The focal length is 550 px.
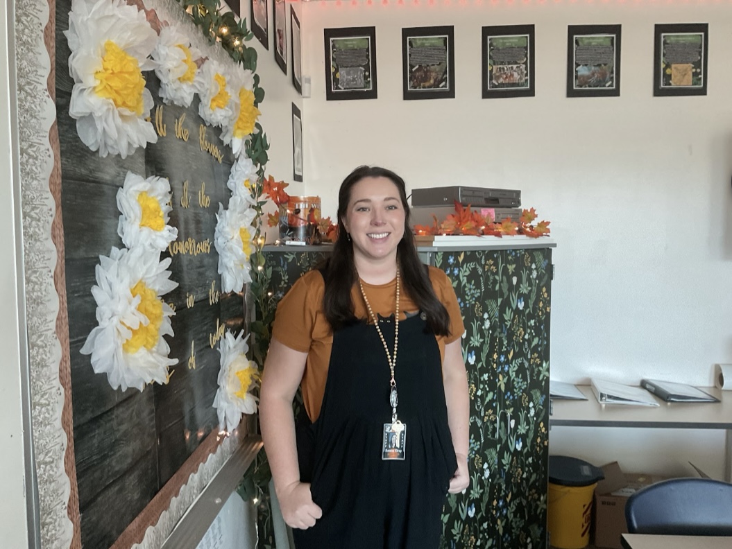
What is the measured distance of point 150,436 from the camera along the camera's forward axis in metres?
1.01

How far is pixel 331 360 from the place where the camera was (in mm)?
1292

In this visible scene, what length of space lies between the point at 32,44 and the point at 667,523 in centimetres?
177

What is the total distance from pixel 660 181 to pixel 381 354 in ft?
7.34

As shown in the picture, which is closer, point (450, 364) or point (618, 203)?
point (450, 364)

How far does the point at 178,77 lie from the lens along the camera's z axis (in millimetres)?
1041

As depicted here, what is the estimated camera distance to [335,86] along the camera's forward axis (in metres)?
2.84

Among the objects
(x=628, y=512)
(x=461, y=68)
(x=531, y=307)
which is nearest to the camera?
(x=628, y=512)

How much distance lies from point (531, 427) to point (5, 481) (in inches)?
75.0

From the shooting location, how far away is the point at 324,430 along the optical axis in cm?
131

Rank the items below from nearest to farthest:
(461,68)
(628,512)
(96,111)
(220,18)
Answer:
(96,111) → (220,18) → (628,512) → (461,68)

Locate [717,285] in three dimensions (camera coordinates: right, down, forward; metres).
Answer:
(1.82, 0.06, 2.86)

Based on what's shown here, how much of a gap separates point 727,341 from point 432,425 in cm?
231

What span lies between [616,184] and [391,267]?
1968mm

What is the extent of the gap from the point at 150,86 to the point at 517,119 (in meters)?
2.23

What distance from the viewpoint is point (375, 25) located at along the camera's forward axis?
2.80 m

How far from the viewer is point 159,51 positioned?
0.99 m

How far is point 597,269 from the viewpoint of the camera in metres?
2.89

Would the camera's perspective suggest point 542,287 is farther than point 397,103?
No

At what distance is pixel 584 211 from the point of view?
2.88 meters

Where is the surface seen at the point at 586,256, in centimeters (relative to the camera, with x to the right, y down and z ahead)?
(116, -10, 289)

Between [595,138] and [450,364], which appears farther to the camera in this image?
[595,138]

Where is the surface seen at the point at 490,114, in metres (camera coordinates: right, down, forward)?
(0.64, -0.83, 2.84)
